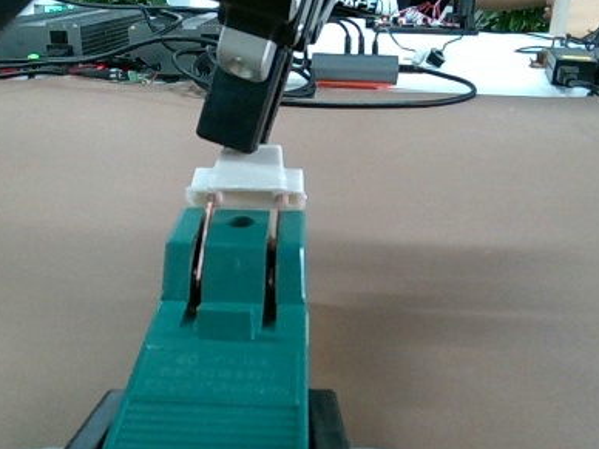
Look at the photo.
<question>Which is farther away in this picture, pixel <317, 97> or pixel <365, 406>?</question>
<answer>Pixel <317, 97>.</answer>
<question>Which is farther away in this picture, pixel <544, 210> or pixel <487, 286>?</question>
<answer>Pixel <544, 210>.</answer>
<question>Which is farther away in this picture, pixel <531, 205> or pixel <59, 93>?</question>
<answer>Pixel <59, 93>.</answer>
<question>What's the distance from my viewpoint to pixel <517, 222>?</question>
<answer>~31.6 centimetres.</answer>
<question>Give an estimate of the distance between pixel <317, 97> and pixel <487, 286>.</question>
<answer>~36.2 centimetres.</answer>
